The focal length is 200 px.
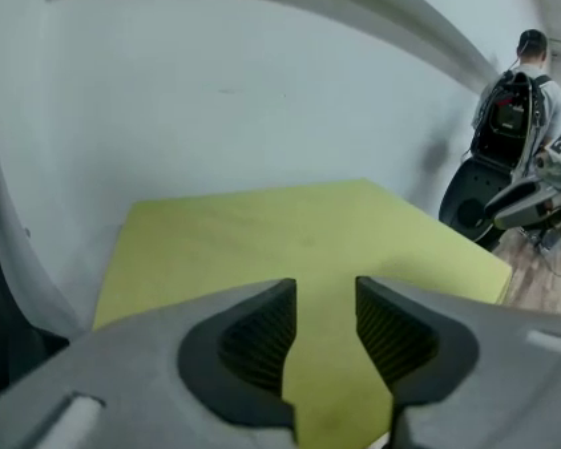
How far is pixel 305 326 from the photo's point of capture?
0.276 metres

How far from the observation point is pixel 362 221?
489mm

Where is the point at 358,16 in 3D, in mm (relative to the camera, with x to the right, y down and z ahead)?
(226, -696, 417)

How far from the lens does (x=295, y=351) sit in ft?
0.809

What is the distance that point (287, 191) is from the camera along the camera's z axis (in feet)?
2.009

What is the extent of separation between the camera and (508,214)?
16.3 cm

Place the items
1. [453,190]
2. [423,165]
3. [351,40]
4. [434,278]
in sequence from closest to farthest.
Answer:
[434,278] < [351,40] < [453,190] < [423,165]

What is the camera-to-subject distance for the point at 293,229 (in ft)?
1.507

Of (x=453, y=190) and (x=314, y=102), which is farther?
(x=453, y=190)

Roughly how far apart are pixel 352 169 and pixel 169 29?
792 mm

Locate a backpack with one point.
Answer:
(513, 106)

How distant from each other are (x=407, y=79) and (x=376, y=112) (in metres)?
0.231

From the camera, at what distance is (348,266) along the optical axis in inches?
14.45

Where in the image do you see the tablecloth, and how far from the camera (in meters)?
(301, 245), 0.418 meters

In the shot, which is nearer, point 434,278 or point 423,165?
point 434,278

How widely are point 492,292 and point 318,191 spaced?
0.530m

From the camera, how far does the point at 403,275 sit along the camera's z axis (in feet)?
1.111

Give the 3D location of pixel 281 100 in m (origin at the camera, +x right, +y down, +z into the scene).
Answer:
(-0.012, -0.380, 0.549)

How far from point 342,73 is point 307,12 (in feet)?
0.767
